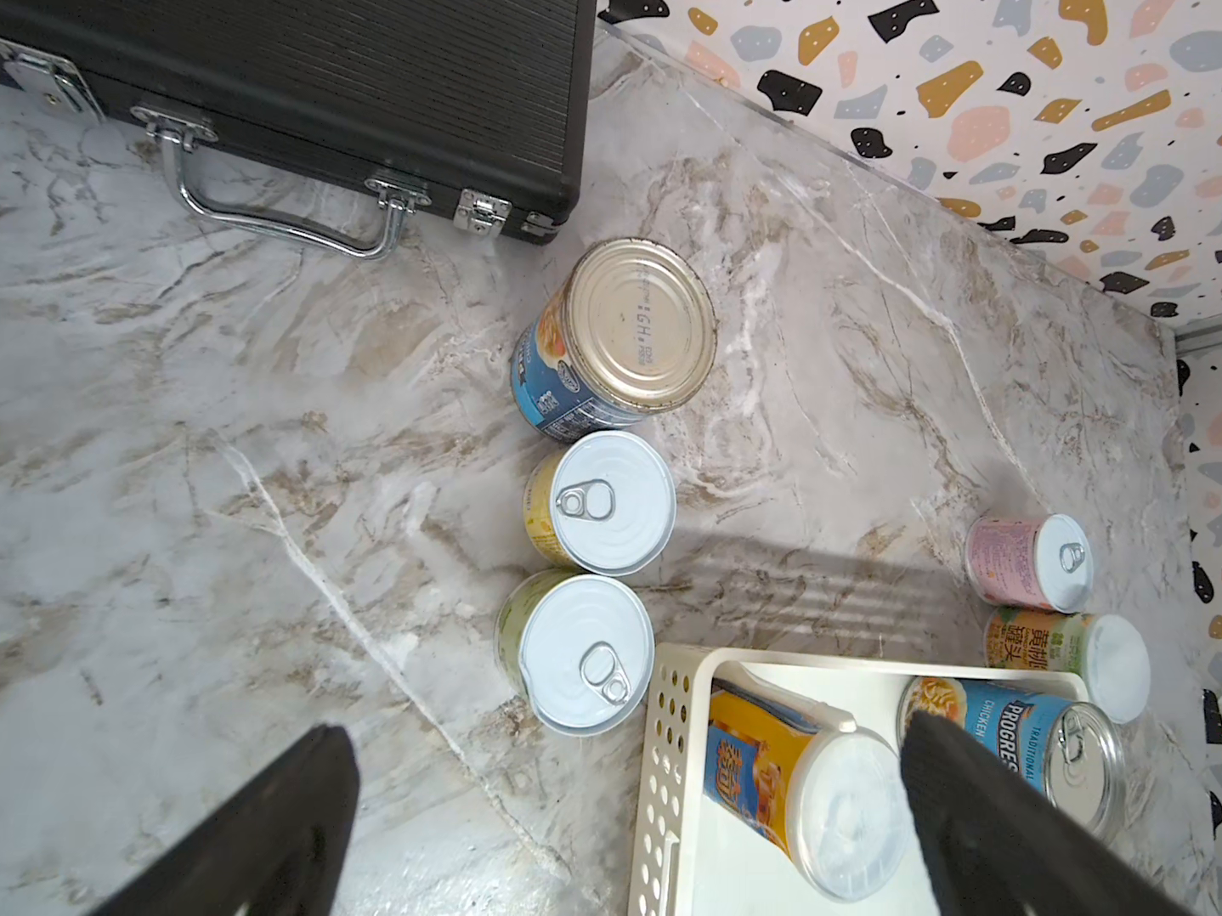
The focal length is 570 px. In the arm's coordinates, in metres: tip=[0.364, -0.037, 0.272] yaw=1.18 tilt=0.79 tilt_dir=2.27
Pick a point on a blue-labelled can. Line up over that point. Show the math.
Blue-labelled can: at (614, 354)
Where the gripper would land: (437, 616)
Gap right in the picture: about 0.060 m
Gap up in the picture: about 0.119 m
Picture right, in the arm's axes = (cos(yaw), sin(yaw)) = (cos(1.18), sin(1.18)) = (0.381, 0.925)
Picture up, in the arm's axes = (-sin(yaw), cos(yaw)) = (-0.925, 0.381)
Move = gap right * picture right + gap up * picture up = 0.060 * (0.381, 0.925) + 0.119 * (-0.925, 0.381) = (-0.087, 0.101) m
New position = tip + move = (0.364, -0.037) + (-0.087, 0.101) = (0.277, 0.064) m
Distance to move = sqrt((-0.087)^2 + 0.101^2) = 0.133 m
Lined up before moving (within 0.02 m)? 0.133 >= 0.02, so no
